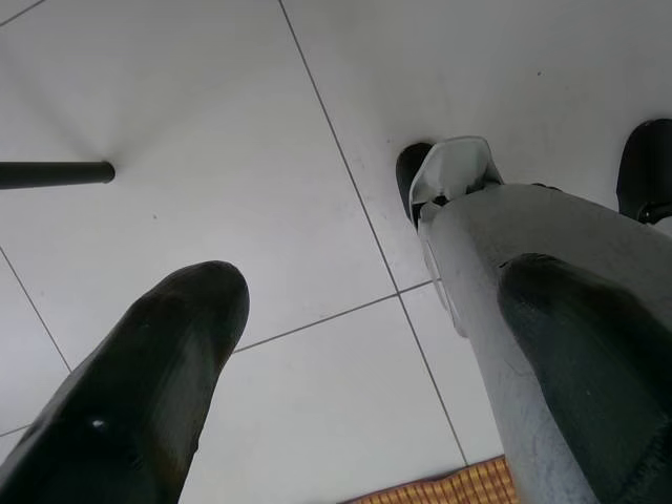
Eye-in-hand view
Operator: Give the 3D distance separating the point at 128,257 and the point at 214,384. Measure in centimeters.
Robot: Around 61.2 centimeters
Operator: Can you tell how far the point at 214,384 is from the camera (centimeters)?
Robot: Around 8.7 centimeters
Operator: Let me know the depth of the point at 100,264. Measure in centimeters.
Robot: Around 63.5 centimeters
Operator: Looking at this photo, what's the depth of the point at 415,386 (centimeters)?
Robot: Around 65.6 centimeters
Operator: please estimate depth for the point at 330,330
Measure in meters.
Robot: Around 0.643 meters
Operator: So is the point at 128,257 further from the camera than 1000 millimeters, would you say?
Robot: No
